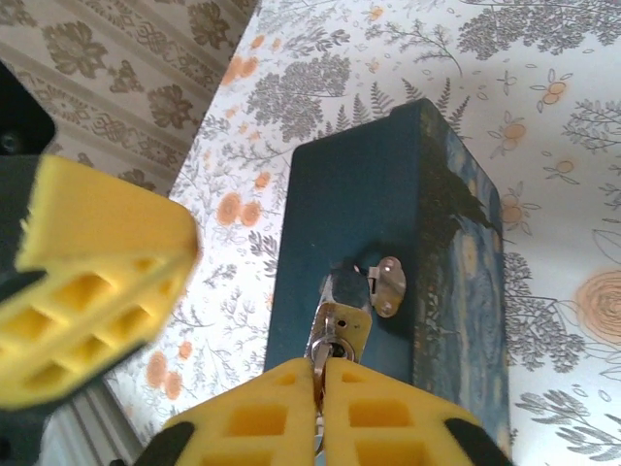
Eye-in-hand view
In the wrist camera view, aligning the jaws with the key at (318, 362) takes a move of 0.0 centimeters to the right and 0.8 centimeters up.
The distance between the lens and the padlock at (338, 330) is 10.7 centimeters.
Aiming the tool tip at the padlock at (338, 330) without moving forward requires 0.6 centimeters to the right and 0.2 centimeters up.
